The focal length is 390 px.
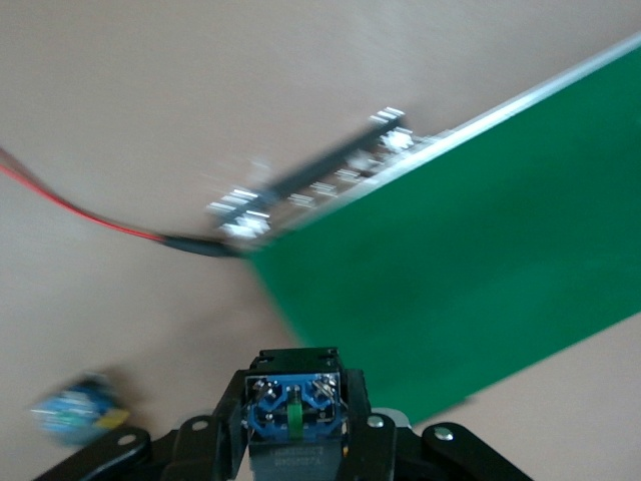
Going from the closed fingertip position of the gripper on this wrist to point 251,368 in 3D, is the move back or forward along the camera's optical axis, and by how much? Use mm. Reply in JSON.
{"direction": "back", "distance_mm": 20}

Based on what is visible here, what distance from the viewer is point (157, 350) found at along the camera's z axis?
11.74 inches

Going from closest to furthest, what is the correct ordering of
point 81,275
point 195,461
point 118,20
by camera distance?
point 195,461, point 118,20, point 81,275

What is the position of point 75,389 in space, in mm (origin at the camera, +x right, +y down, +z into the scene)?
(-180, 105, 279)

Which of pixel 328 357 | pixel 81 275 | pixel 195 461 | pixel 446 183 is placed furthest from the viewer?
pixel 81 275

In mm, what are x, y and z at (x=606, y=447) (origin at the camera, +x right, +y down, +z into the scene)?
(258, 185, 352)

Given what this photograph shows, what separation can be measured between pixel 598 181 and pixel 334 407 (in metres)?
0.19

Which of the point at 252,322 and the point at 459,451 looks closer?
the point at 459,451

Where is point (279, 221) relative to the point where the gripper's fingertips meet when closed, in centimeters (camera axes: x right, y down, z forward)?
(-1.4, -7.5, 5.1)

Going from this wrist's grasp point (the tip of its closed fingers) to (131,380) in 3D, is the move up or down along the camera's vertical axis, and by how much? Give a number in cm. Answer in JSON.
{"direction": "down", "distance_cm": 4.4}

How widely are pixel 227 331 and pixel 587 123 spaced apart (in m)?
0.27

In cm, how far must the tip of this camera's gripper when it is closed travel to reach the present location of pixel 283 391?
3.3

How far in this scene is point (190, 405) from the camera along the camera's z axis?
31.2 centimetres

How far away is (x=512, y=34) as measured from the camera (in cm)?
25.9

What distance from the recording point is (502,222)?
0.22 meters

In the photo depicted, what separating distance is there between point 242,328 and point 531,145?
229 millimetres

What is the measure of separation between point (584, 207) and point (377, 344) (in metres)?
0.14

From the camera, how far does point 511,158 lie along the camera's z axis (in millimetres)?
211

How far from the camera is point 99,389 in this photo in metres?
0.29

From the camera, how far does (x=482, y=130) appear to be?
8.16 inches

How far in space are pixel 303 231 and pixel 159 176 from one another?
12.1cm

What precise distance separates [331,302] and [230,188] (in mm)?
110

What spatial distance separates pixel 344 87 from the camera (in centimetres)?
26.0

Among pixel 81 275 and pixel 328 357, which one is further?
pixel 81 275

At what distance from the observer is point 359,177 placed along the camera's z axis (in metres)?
0.22

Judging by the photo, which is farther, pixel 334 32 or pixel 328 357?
pixel 334 32

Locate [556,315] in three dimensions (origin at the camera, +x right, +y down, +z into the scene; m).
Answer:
(0.140, 0.042, 0.232)
